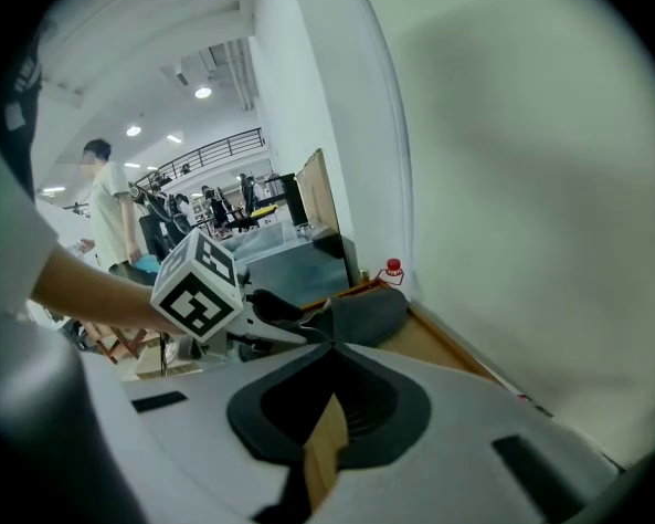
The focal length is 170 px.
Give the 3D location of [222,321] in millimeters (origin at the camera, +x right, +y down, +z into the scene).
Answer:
(-98, 55, 137)

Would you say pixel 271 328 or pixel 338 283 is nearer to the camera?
pixel 271 328

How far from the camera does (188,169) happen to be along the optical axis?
477.5 centimetres

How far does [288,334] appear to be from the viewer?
0.210 m

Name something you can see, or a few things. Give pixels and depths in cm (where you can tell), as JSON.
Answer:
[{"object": "slipper", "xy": [363, 313], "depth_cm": 27.1}, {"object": "person", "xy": [104, 205]}]

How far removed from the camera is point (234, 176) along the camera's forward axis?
17.044 feet

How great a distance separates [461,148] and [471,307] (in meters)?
0.318

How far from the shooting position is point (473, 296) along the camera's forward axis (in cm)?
27.6

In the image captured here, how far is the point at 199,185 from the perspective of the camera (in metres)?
4.961

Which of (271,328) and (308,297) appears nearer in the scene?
(271,328)

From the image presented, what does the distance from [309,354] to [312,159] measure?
0.519 meters

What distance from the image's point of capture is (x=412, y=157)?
309mm

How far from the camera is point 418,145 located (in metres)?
0.282

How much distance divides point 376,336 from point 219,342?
0.229 metres

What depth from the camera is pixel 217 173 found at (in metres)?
5.029

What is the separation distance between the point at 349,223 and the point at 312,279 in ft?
0.513

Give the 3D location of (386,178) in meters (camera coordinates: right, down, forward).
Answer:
(0.133, -0.191, 0.343)

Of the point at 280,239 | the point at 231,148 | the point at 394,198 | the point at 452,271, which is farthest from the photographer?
the point at 231,148
